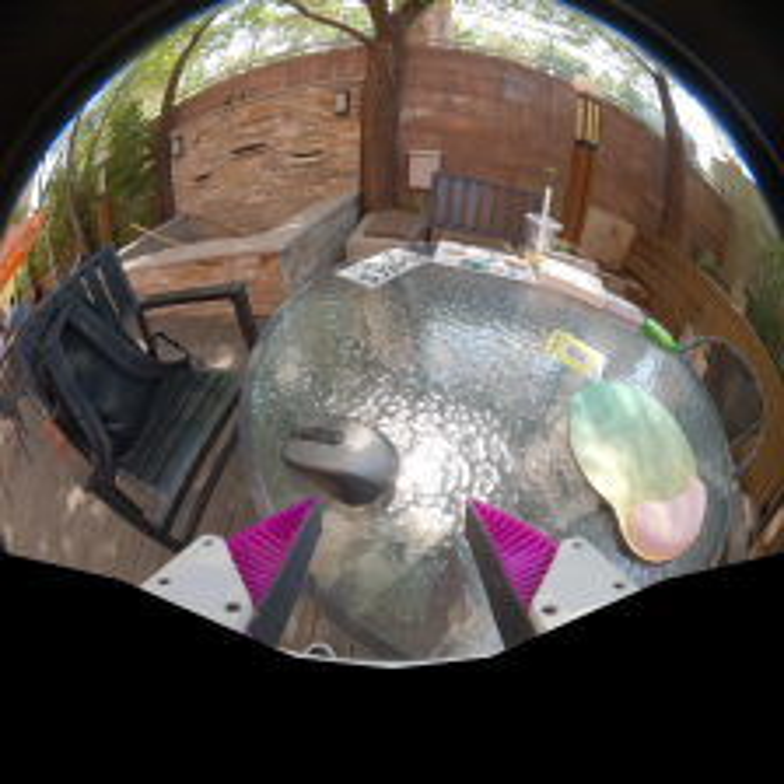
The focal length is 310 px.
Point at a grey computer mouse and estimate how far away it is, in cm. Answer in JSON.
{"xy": [351, 460], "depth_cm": 21.2}
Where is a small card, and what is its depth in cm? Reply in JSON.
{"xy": [561, 348], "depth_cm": 38.0}
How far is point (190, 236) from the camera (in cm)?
300.9
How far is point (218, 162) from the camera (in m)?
2.396
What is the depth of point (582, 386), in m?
0.324
